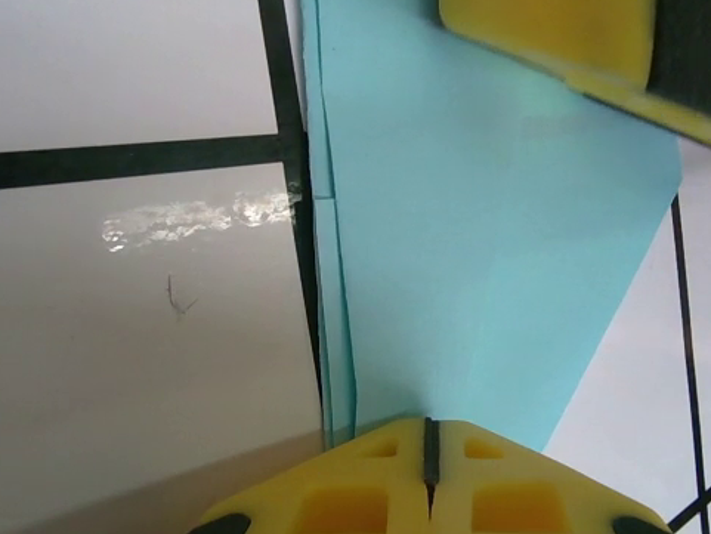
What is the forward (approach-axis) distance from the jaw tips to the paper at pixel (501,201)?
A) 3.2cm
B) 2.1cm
A
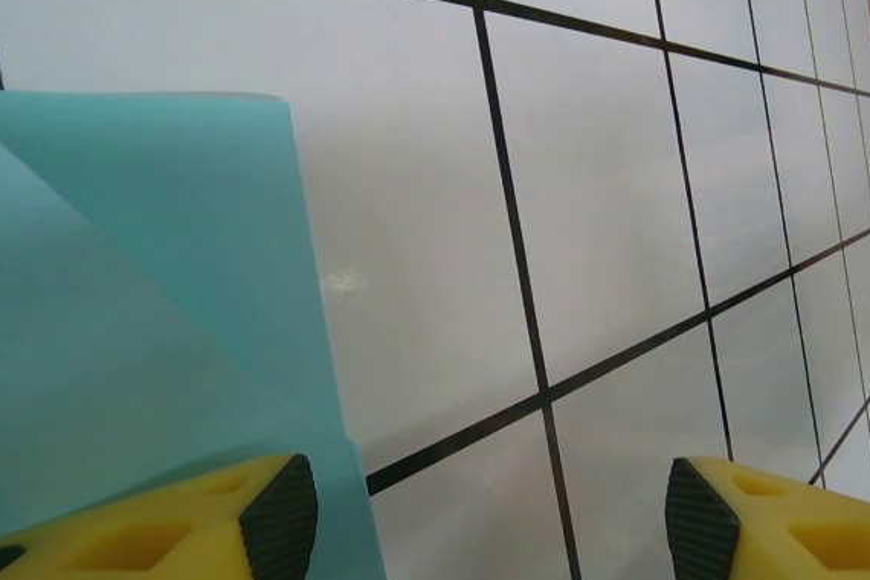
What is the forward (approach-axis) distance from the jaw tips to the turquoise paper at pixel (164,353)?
0.6cm.
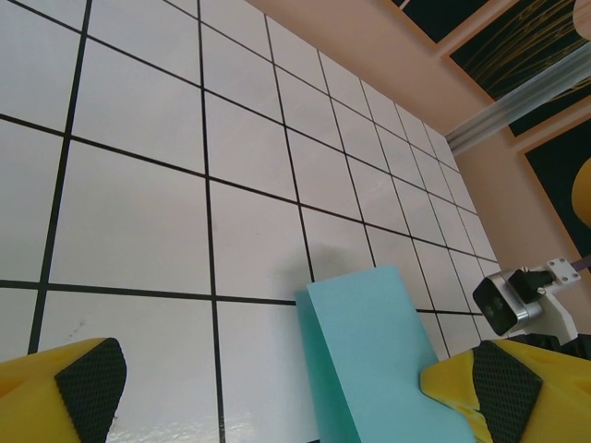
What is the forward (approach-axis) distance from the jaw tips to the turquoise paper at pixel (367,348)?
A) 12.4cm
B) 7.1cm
A
